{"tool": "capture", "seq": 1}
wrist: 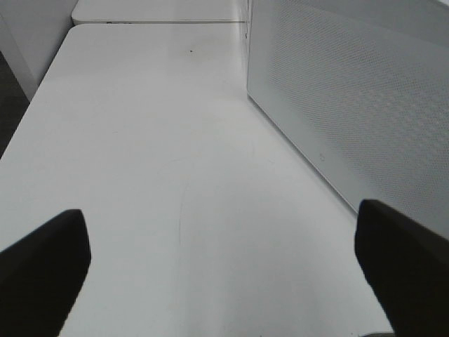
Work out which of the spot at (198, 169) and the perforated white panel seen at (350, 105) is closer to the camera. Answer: perforated white panel seen at (350, 105)
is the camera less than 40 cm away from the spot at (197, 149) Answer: no
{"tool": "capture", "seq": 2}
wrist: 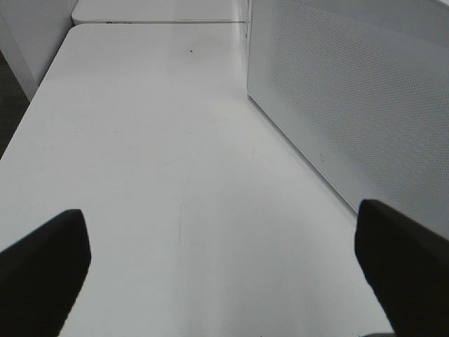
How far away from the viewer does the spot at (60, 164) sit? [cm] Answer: 46.7
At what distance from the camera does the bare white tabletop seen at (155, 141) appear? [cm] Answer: 49.5
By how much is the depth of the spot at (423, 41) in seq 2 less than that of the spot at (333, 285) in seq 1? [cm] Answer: 11.5
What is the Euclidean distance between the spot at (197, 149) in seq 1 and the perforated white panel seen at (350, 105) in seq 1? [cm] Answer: 22.1
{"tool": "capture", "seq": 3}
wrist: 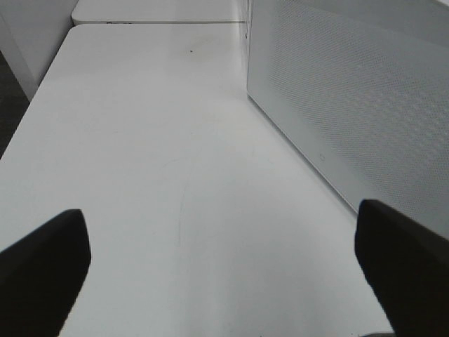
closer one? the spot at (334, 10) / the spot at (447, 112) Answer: spot at (447, 112)
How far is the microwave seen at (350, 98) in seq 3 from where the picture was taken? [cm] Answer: 33.9
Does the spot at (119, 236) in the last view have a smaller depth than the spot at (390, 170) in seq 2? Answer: no
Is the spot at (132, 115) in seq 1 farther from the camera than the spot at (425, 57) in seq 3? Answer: yes
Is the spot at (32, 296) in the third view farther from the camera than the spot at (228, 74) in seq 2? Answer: no
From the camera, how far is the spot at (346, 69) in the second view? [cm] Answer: 33.0
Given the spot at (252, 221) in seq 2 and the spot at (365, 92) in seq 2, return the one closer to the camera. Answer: spot at (365, 92) in seq 2
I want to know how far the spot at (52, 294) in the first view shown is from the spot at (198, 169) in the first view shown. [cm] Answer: 36.4
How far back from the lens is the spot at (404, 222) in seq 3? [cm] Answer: 10.0
